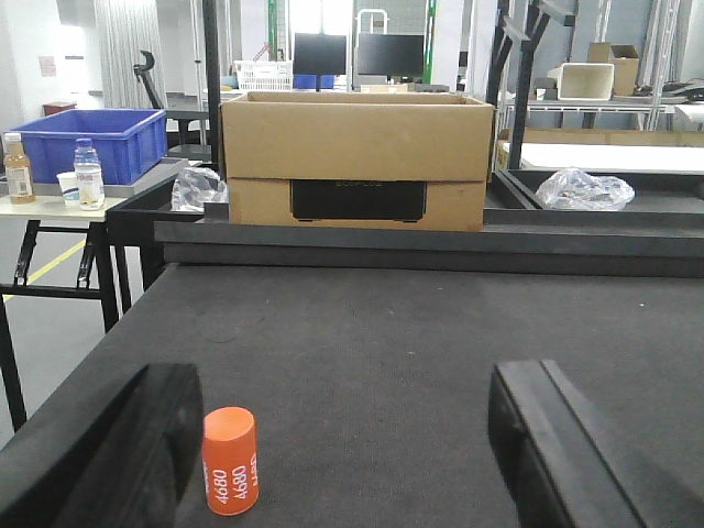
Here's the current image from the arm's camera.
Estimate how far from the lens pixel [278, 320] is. approx. 0.807 meters
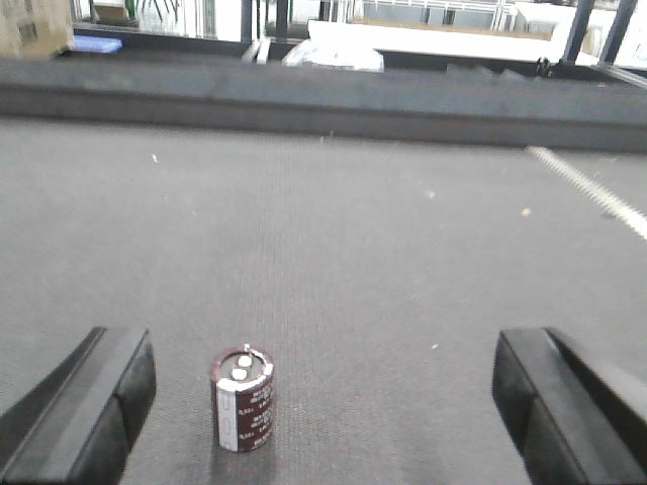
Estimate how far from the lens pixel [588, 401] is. approx. 0.088 meters
